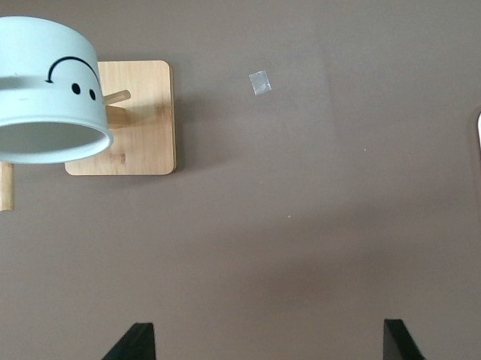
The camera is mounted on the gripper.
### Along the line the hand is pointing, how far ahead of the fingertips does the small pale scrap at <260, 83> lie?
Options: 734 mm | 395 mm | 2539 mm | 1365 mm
395 mm

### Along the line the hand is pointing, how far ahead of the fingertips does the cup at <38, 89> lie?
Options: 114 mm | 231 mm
114 mm

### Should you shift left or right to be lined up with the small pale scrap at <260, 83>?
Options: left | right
left

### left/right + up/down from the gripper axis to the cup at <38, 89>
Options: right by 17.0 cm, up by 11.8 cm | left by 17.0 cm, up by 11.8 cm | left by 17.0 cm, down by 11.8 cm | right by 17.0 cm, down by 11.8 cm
left by 17.0 cm, up by 11.8 cm

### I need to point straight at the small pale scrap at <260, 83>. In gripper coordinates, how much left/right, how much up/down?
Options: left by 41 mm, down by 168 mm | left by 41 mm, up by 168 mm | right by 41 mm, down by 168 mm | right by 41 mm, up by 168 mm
left by 41 mm, up by 168 mm

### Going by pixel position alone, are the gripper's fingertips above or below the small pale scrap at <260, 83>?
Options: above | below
below

